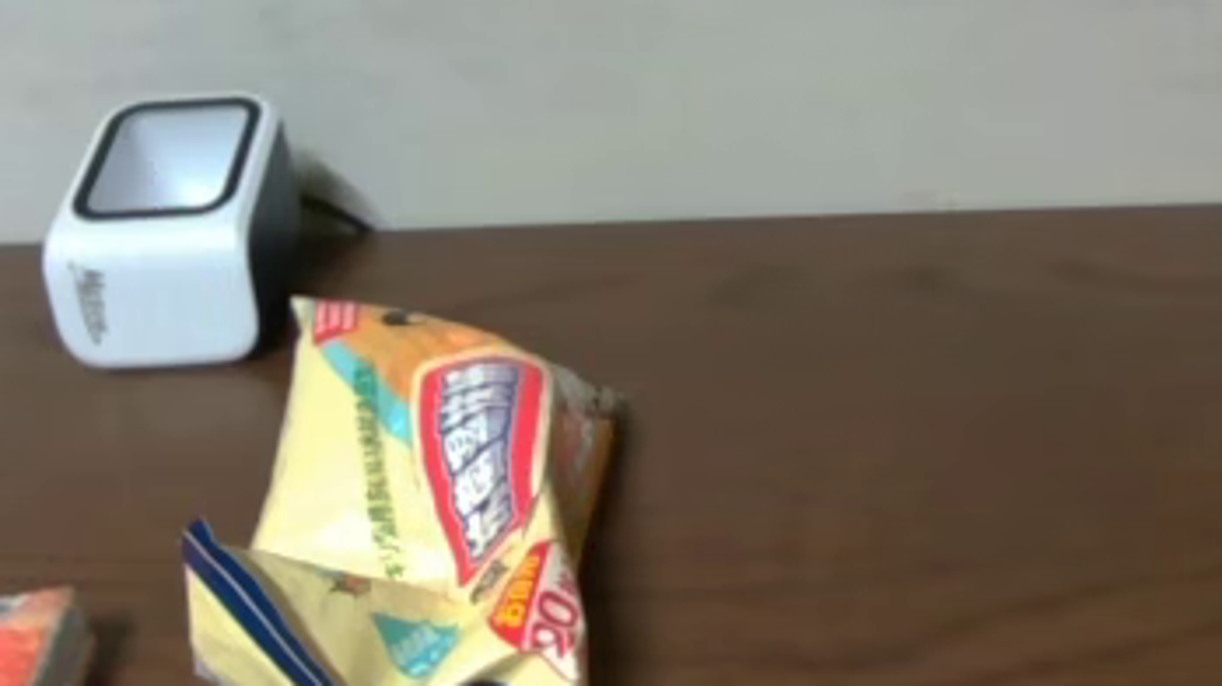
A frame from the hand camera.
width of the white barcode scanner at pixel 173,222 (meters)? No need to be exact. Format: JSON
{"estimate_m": 0.10}
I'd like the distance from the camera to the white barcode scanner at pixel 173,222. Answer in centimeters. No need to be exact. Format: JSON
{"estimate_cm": 48}
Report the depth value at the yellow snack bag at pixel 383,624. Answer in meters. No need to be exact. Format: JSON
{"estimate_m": 0.28}
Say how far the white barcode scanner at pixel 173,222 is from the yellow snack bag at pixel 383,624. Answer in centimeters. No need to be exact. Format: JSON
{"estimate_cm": 27}
